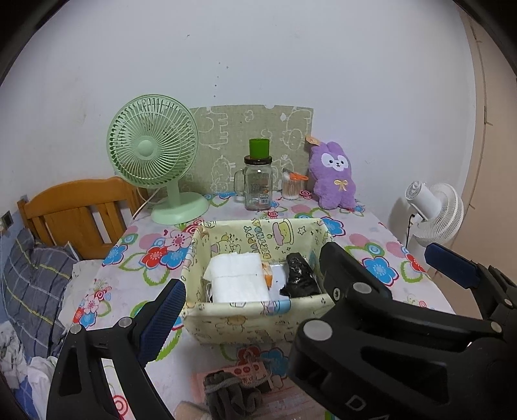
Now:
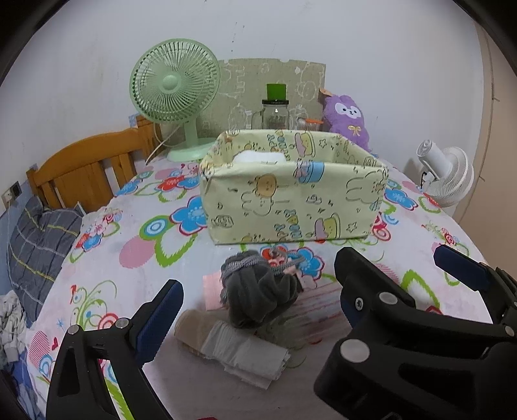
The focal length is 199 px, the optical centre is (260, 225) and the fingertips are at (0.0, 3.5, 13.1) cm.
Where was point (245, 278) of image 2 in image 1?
[221, 396]
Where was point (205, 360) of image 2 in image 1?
out of view
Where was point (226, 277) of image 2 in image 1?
[207, 393]
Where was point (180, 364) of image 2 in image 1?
out of view
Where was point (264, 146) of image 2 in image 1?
[241, 238]
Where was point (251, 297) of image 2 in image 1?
[226, 411]
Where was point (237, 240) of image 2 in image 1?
[216, 343]
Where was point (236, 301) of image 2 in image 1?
[215, 413]
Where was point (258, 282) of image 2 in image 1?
[231, 401]
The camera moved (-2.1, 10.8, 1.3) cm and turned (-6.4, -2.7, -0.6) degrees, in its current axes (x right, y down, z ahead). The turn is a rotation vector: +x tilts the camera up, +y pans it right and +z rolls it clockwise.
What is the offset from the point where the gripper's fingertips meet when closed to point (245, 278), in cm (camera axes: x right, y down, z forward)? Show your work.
Match in image 1: (221, 396)
Lens distortion: too large to triangulate
Estimated depth ≈ 13.1 cm
Right of the camera = (x - centre x) × depth / focal length = (245 - 260) × 13.1 / 199 = -1.0 cm
Down from the camera = (y - centre y) × depth / focal length = (278 - 225) × 13.1 / 199 = 3.5 cm
Offset = (right, down, depth) - fingertips = (-1.0, 3.5, 13.1) - (0.0, 3.5, 13.1) = (-1.0, 0.0, 0.0) cm
If I closed now, would that point be between the fingertips? yes
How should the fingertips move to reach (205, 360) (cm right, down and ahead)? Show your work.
Match in image 1: out of view, so can't triangulate
Estimated depth ≈ 12.6 cm
Right of the camera ≈ -4.4 cm
Down from the camera ≈ 10.6 cm
Offset = (right, down, depth) - fingertips = (-4.4, 10.6, 12.6) - (0.0, 3.5, 13.1) = (-4.4, 7.1, -0.5) cm
If I closed now, would that point be between the fingertips? no
